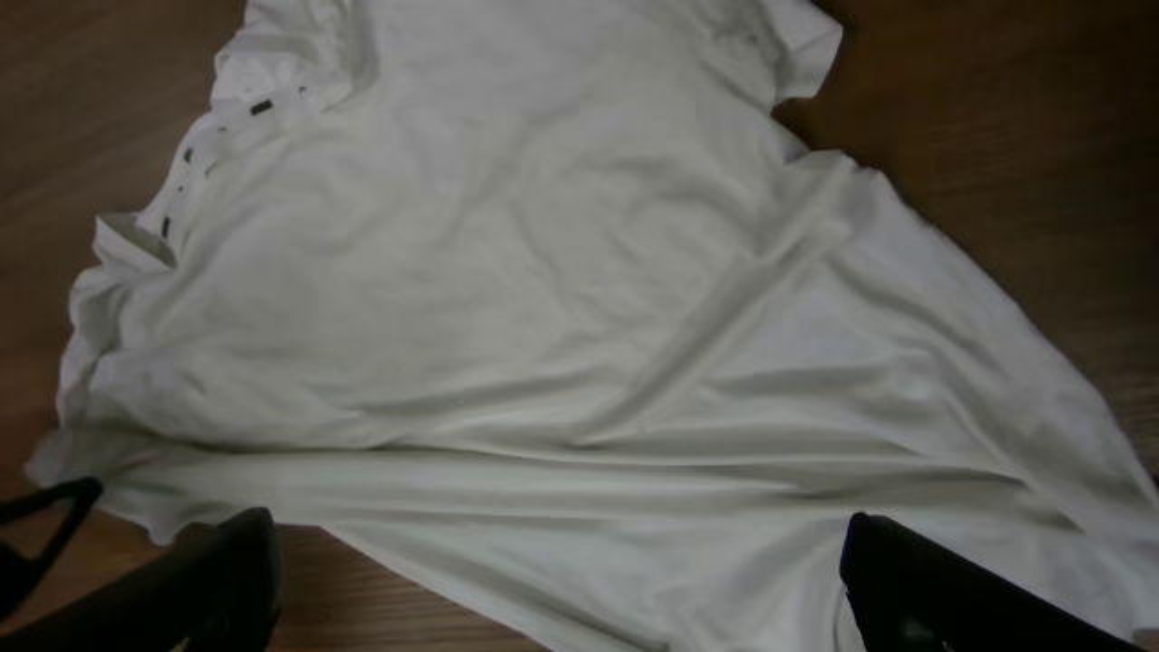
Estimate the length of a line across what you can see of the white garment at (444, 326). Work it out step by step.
True size ≈ 57.6 cm
Opposite edges: (76, 326), (1031, 326)
Size in pixels = 1031 - 76 = 955 px
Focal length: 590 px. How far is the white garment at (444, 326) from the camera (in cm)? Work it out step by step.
Depth = focal length × true size / size in pixels = 590 × 57.6 / 955 = 35.6 cm
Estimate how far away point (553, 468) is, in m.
0.363
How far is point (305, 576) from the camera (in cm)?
44.5
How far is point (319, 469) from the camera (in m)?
0.398
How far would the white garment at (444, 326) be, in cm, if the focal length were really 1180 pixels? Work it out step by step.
Depth = focal length × true size / size in pixels = 1180 × 57.6 / 955 = 71.2 cm
